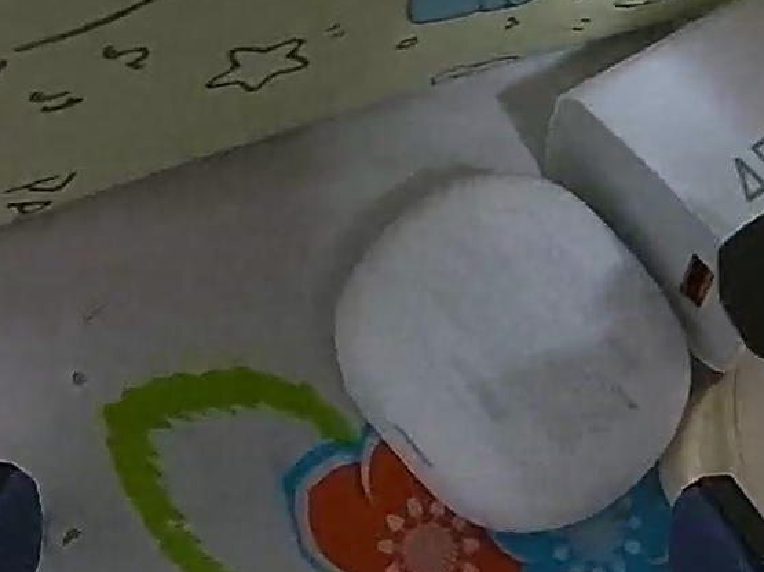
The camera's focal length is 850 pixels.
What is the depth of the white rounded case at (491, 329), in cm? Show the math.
Physical span ≈ 5.3 cm
Edges: (394, 219), (632, 488)
Apparent span = sqrt((632 - 394)^2 + (488 - 219)^2) = 359 px
Depth = focal length * physical span / apparent span = 850 * 5.3 / 359 = 12.5 cm
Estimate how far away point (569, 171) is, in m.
0.133
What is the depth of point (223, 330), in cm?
12.9
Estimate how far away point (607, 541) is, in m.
0.128
